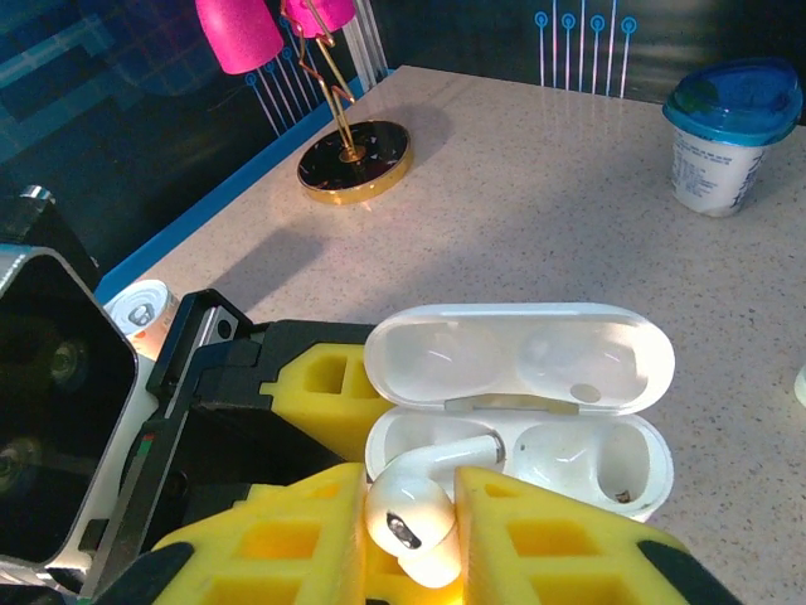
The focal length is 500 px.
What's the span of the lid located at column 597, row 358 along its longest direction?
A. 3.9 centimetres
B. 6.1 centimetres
B
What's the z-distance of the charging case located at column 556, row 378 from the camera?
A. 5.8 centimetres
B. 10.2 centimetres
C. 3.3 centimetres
B
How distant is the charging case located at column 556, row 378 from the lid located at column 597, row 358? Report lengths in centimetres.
0.9 centimetres.
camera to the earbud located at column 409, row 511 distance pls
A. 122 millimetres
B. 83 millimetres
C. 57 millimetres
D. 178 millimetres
B
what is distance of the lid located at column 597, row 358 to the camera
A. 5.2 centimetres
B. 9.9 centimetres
B
